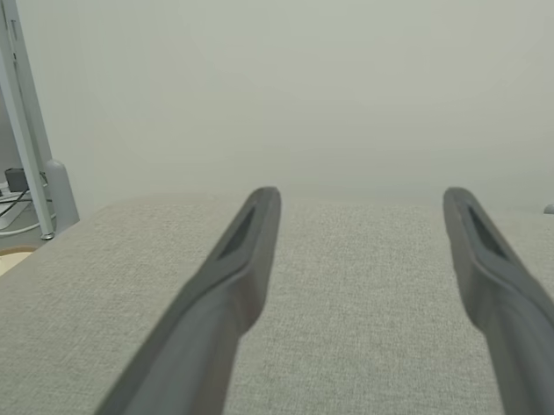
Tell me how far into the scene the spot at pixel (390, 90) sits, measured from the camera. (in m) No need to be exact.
Looks like 0.68 m.
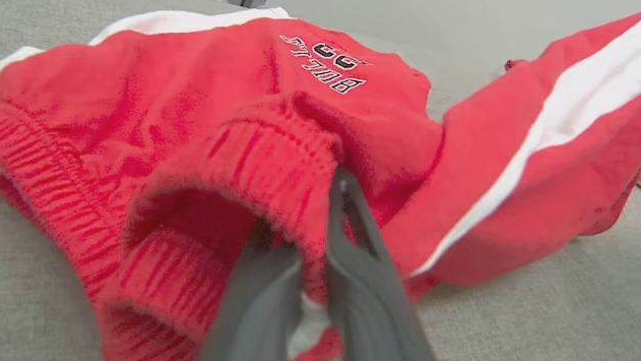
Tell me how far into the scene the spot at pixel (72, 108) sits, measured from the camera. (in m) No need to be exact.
Looks like 0.18 m.
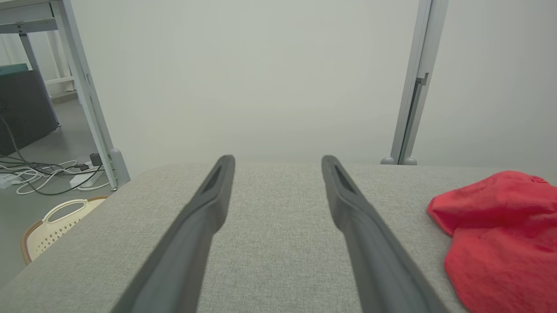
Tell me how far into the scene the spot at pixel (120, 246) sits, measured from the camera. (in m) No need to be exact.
Looks like 0.29 m.
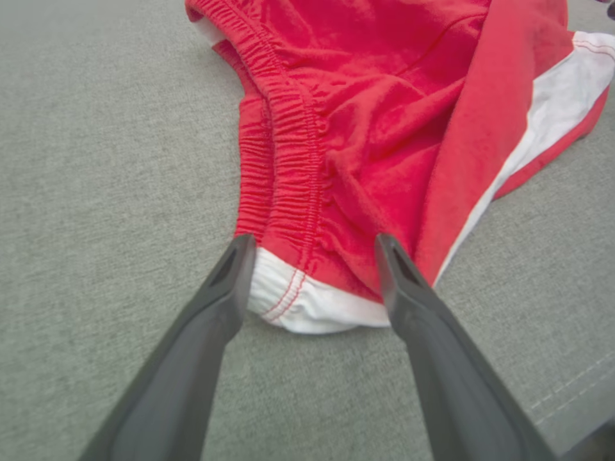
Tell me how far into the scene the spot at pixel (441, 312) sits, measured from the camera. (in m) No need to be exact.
Looks like 0.07 m.
